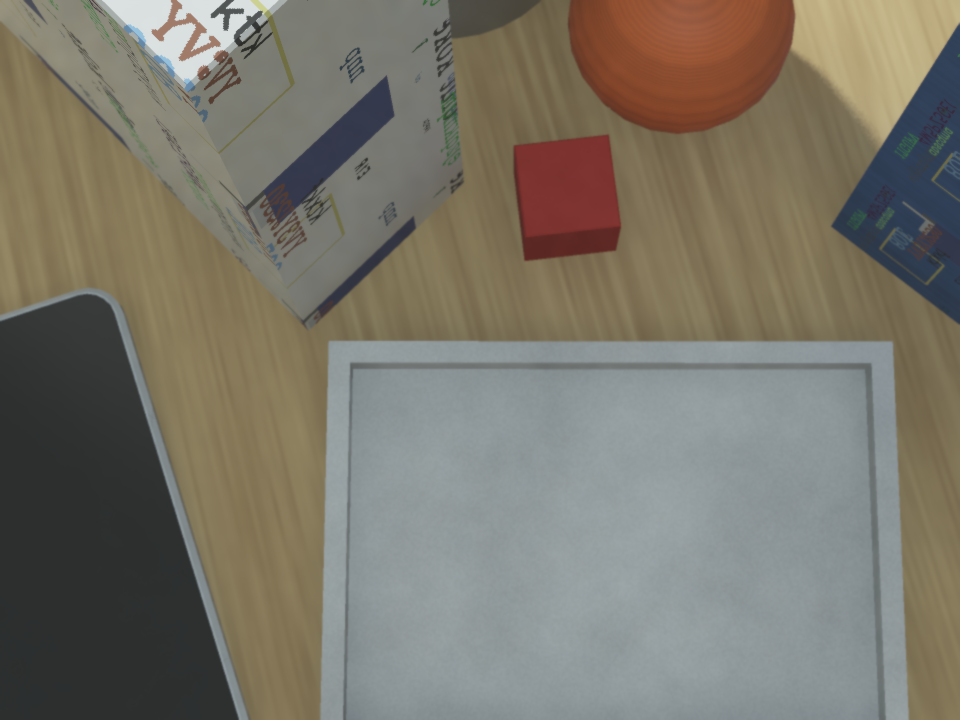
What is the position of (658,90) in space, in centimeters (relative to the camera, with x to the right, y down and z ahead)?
(4.6, -6.9, 46.4)

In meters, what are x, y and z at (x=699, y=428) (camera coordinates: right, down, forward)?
(0.059, 0.018, 0.485)

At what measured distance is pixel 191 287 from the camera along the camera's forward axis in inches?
19.64

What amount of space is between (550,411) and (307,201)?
11.1 centimetres

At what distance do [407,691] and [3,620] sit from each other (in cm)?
10.8

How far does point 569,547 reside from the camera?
1.573 feet

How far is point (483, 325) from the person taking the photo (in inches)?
19.50

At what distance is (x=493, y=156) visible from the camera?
1.657 ft

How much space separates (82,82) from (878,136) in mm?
218

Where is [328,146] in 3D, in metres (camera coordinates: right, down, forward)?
(-0.033, -0.046, 0.389)

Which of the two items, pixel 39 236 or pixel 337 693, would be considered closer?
pixel 337 693

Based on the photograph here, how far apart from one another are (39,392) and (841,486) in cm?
21.7

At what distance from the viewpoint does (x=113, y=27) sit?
32.2 centimetres

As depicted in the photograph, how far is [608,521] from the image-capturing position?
0.481 meters

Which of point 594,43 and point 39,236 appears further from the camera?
point 39,236

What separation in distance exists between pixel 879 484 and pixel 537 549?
9.2 cm

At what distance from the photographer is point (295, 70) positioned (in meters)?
0.341

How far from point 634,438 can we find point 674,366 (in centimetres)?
2.2

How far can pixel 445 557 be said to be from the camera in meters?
0.479

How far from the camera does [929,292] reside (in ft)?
1.600
